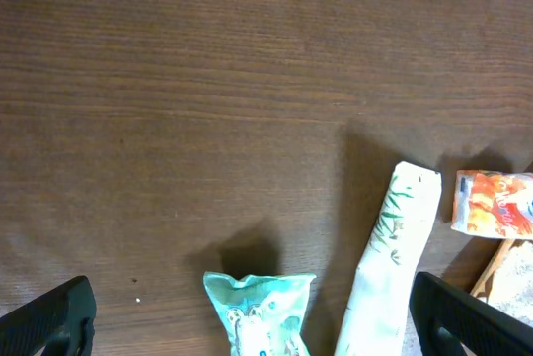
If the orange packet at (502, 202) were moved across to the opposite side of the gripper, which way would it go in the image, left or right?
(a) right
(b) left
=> b
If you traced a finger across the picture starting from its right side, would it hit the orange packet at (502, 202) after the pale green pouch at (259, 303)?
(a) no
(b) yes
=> a
